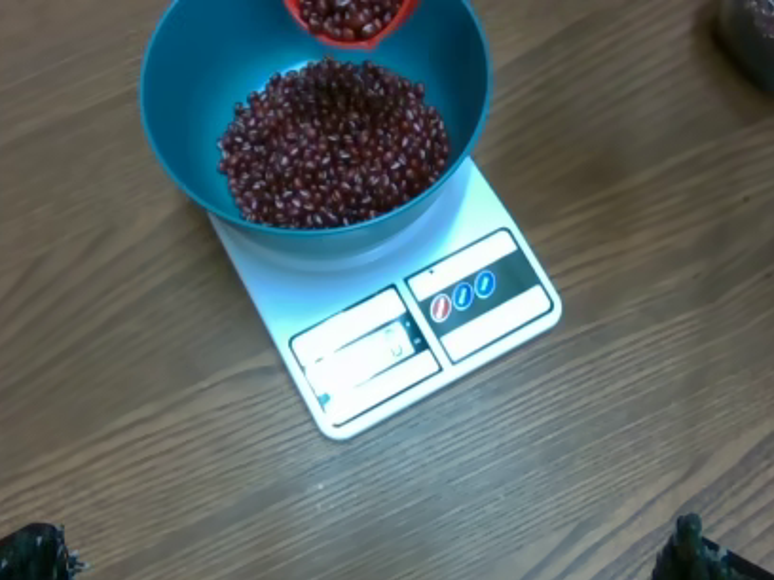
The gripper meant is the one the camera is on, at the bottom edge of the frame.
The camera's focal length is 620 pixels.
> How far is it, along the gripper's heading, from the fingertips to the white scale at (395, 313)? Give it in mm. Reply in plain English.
Counting only the direction the gripper points, the white scale at (395, 313) is ahead of the jaw tips by 245 mm.
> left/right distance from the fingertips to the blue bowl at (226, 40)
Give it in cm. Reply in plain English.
The sideways correction needed to align the end effector with the blue bowl at (226, 40) is 7.8 cm to the left.
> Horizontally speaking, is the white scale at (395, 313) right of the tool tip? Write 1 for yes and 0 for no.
1
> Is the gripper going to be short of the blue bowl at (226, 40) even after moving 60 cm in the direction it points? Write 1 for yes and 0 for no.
0
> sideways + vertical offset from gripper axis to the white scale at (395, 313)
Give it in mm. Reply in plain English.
In gripper coordinates, pointing the fingers straight at the white scale at (395, 313) calls for a shift of 15 mm to the right and 65 mm down.
